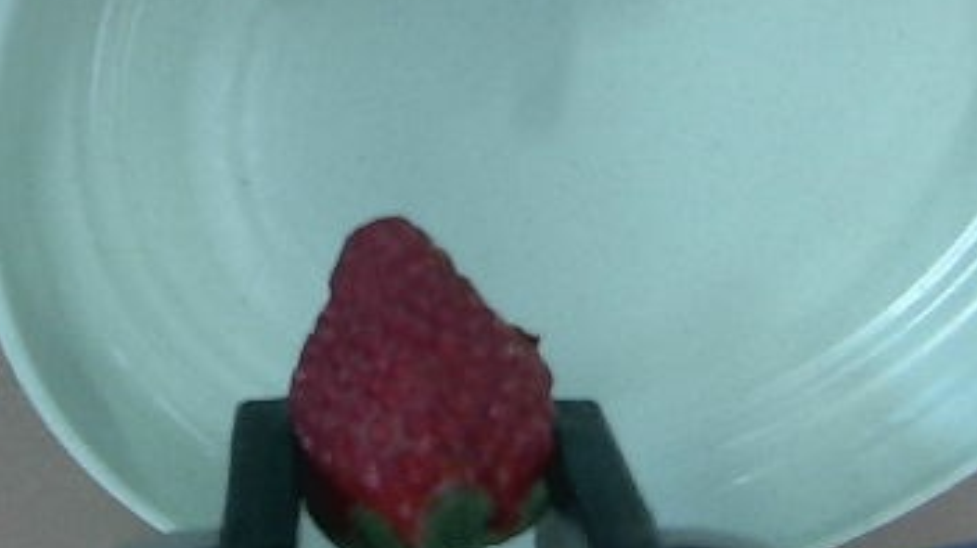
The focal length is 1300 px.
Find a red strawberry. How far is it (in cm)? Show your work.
Position in the image: (424, 413)
Endpoints: (291, 416), (544, 366)
Size in the image = sqrt((544 - 291)^2 + (416 - 366)^2) = 258 px
True size ≈ 2.8 cm
Distance from the camera = focal length * true size / size in the image = 1300 * 2.8 / 258 = 14.1 cm
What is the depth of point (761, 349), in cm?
23.7
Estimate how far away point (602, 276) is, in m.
0.223
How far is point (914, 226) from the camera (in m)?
0.225
